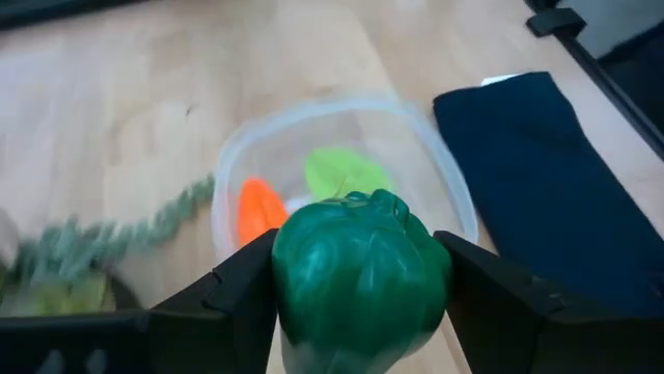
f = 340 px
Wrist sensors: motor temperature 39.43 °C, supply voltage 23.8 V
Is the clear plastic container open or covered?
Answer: It is open, with no lid on top.
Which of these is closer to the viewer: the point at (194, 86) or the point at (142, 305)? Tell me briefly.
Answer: It looks like the point at (142, 305) is nearer.
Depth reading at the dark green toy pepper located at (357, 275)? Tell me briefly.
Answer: The depth is 7.0 centimeters.
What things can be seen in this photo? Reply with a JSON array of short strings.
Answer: ["shiny dark green pepper", "black gripper fingers", "clear plastic container", "orange object", "light green object", "dark blue cloth", "trailing green plant", "wooden table"]
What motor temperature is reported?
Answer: 39.43 °C
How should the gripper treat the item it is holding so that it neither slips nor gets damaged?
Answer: Keep a firm but gentle, even grip on both sides, because its surface is smooth and rounded.
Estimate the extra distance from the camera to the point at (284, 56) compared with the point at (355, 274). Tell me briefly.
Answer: That's about 28.1 centimeters.
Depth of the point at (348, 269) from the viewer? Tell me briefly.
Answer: Looks like 7.0 centimeters.
